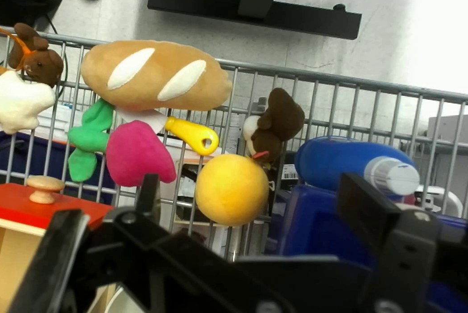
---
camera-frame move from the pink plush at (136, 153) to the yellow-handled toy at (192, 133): 5 cm to the right, 2 cm up and 2 cm forward
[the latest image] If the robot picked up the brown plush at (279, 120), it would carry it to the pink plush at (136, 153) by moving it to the left in the frame.
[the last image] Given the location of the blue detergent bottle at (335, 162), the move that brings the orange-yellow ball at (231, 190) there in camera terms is 8 cm to the right, 3 cm up and 3 cm back.
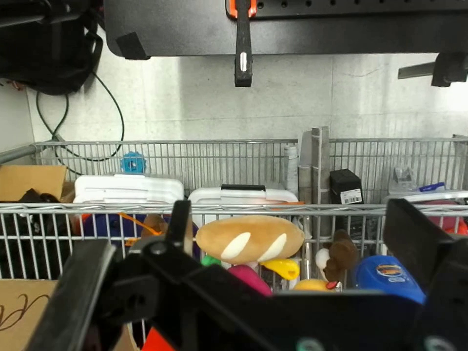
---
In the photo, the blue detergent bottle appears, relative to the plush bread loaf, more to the right.
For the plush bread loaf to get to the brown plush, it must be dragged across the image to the right.
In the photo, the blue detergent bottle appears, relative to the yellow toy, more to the right.
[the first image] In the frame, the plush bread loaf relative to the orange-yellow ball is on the left.
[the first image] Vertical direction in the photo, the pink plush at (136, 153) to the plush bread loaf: up.
